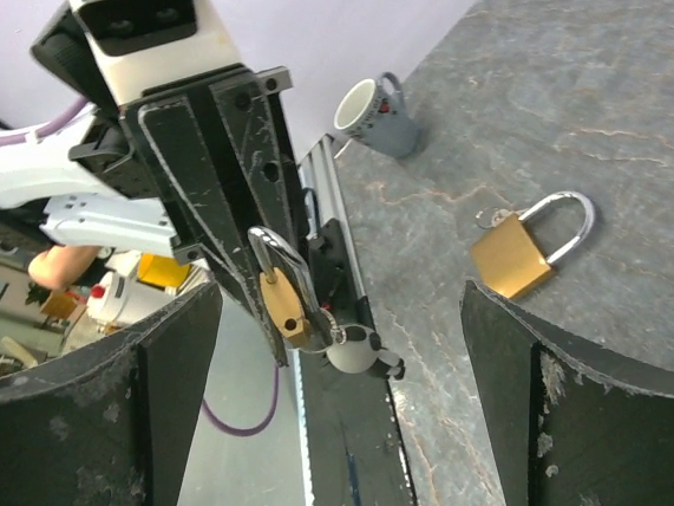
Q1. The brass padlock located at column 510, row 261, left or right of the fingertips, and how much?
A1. 5.2 inches to the right.

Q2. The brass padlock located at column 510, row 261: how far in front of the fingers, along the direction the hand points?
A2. 5.3 inches.

